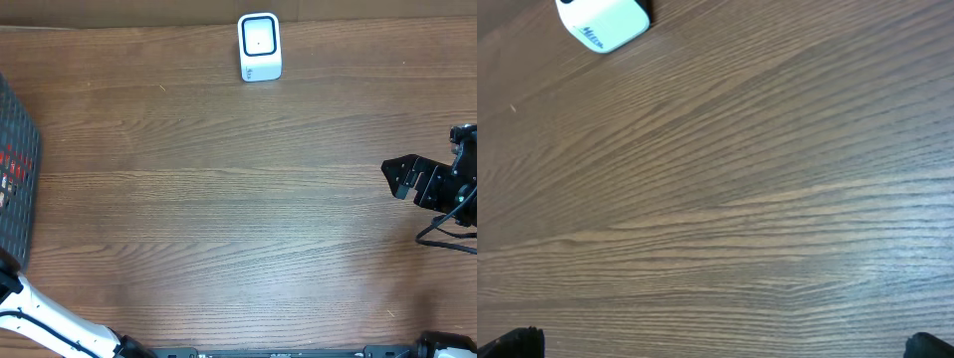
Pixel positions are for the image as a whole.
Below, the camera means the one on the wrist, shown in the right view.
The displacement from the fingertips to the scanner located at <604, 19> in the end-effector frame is 13 centimeters left, 9 centimeters up and 38 centimeters forward.
